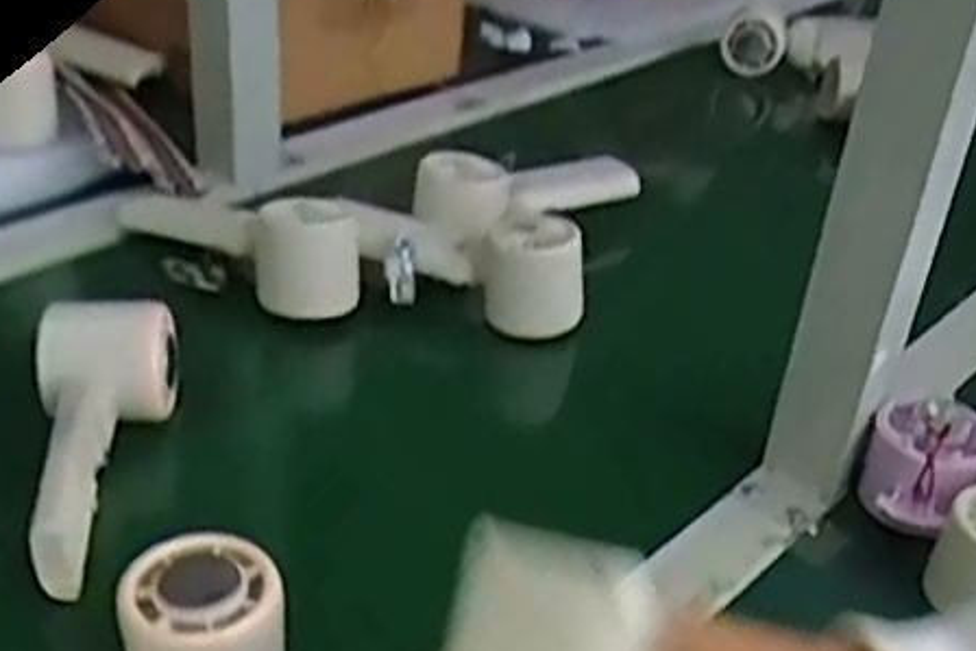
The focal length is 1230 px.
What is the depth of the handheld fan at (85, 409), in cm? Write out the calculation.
Edges: (85, 302), (75, 602)
True size ~ 13.3 cm
Size in pixels = sqrt((85 - 75)**2 + (602 - 302)**2) = 300 px
Depth = focal length * true size / size in pixels = 1230 * 13.3 / 300 = 54.5 cm
